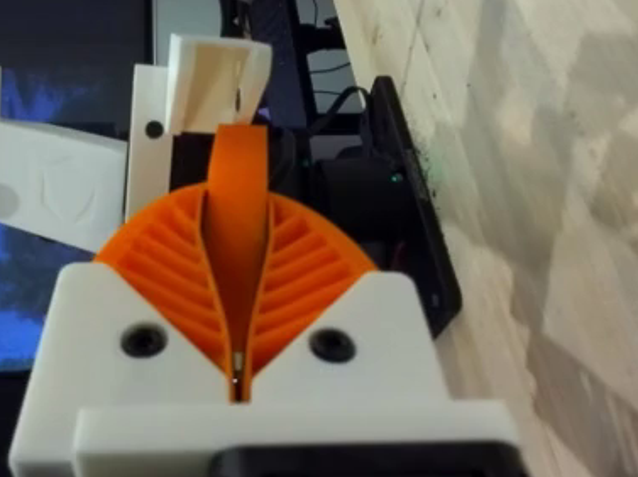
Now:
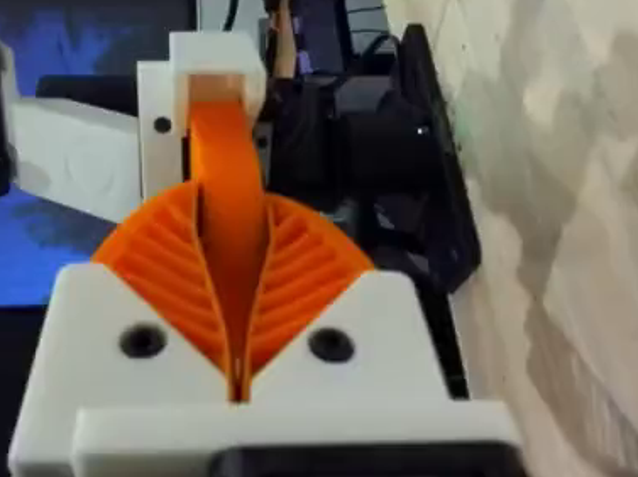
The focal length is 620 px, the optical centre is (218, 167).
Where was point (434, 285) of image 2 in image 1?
hidden
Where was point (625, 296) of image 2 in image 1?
[617, 332]
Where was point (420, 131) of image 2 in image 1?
[394, 178]
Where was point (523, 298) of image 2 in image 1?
[509, 341]
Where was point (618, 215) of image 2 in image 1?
[604, 250]
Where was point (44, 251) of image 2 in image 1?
out of view
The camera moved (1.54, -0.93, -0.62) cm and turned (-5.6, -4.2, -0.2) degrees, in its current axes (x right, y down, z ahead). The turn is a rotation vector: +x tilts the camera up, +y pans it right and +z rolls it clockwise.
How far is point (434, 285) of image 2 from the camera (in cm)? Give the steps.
Same point in image 1: hidden, so can't triangulate
Estimated depth ~ 44.5 cm
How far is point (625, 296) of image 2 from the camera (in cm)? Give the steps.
Same point in image 1: (617, 332)
Lens distortion: small
With the camera's turn undone = (617, 332) rotated by (5.6, 4.2, 0.2) degrees = (674, 277)
Parallax in x = 674 - 625 = 49 px
Pixels from centre = 674 - 218 = 456 px
Depth = (focal length * move right - pixels from centre * move ahead) / parallax = (620 * 1.54 - 456 * (-0.62)) / 49 = (954.8 - (-282.72)) / 49 = 1237.52 / 49 = 25.3 cm
